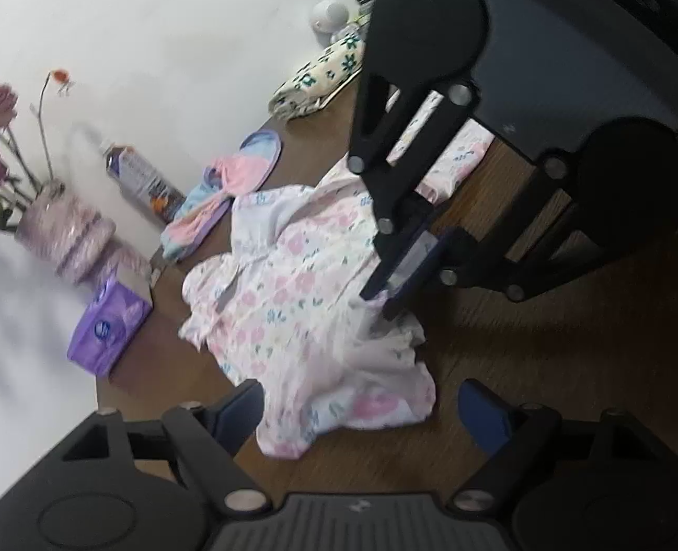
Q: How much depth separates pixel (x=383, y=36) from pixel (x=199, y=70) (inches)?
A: 21.9 inches
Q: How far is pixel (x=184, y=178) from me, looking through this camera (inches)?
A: 27.4 inches
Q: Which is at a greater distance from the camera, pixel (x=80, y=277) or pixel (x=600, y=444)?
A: Pixel (x=80, y=277)
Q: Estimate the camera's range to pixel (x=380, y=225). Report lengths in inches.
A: 5.5 inches
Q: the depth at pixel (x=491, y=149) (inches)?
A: 9.7 inches
